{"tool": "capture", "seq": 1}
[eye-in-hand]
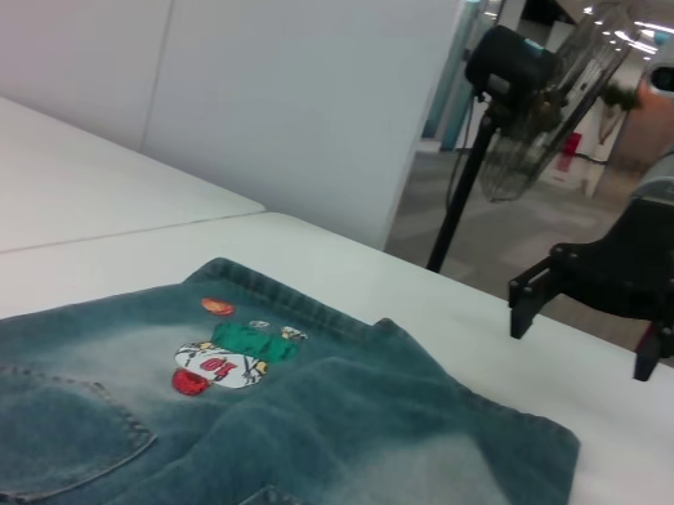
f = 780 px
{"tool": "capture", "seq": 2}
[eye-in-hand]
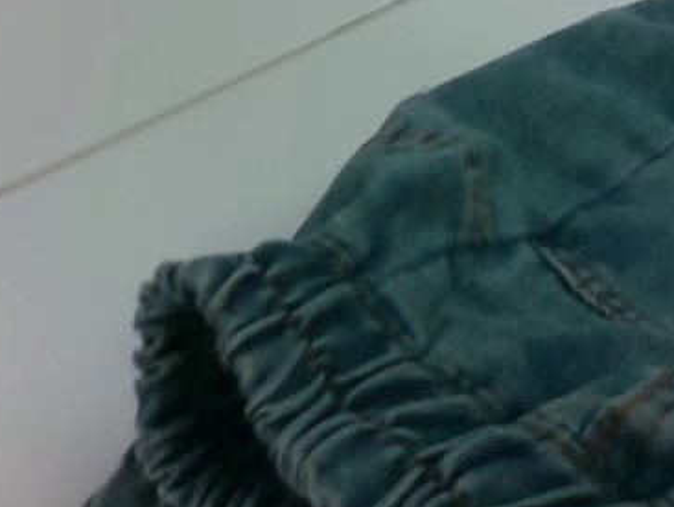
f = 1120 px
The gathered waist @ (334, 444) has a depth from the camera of 23.7 cm.
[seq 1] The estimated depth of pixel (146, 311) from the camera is 55.4 cm.
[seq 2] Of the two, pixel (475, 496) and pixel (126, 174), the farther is pixel (126, 174).
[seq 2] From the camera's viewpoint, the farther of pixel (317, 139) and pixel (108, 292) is pixel (317, 139).
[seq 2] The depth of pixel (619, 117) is 33.4 cm.
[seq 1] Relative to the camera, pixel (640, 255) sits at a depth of 53.9 cm.
